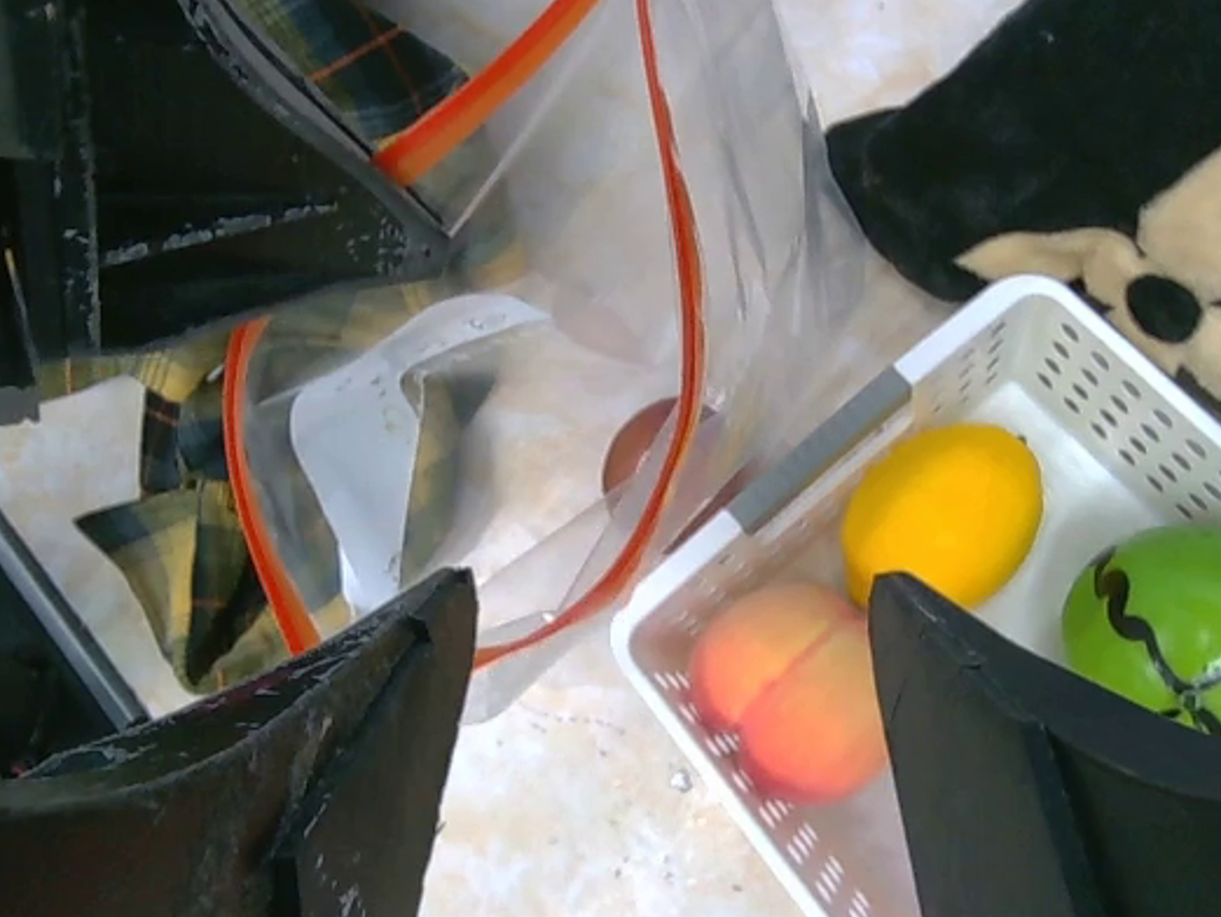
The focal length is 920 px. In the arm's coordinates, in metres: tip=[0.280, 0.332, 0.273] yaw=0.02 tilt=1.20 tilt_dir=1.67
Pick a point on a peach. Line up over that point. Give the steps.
Peach: at (782, 667)
Going straight down, the gripper lands at: (779, 678)
Offset right in the picture ≈ 0.001 m
Offset up in the picture ≈ 0.003 m
Picture right, in the arm's axes = (cos(yaw), sin(yaw)) = (cos(0.02), sin(0.02)) = (1.000, 0.020)
Picture up, in the arm's axes = (-sin(yaw), cos(yaw)) = (-0.020, 1.000)
Move = offset right * picture right + offset up * picture up = 0.001 * (1.000, 0.020) + 0.003 * (-0.020, 1.000) = (0.001, 0.003) m
Goal = tip + move = (0.280, 0.332) + (0.001, 0.003) = (0.281, 0.335) m
Distance to move = sqrt(0.001^2 + 0.003^2) = 0.003 m
Already lined up (within 0.02 m)? 0.003 < 0.02, so yes
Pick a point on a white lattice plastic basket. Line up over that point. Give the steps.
White lattice plastic basket: at (1135, 457)
Going straight down, the gripper lands at: (779, 678)
Offset right in the picture ≈ 0.139 m
Offset up in the picture ≈ 0.086 m
Picture right, in the arm's axes = (cos(yaw), sin(yaw)) = (cos(0.02), sin(0.02)) = (1.000, 0.020)
Picture up, in the arm's axes = (-sin(yaw), cos(yaw)) = (-0.020, 1.000)
Move = offset right * picture right + offset up * picture up = 0.139 * (1.000, 0.020) + 0.086 * (-0.020, 1.000) = (0.137, 0.089) m
Goal = tip + move = (0.280, 0.332) + (0.137, 0.089) = (0.417, 0.421) m
Distance to move = sqrt(0.137^2 + 0.089^2) = 0.163 m
Already lined up (within 0.02 m)? 0.163 >= 0.02, so no
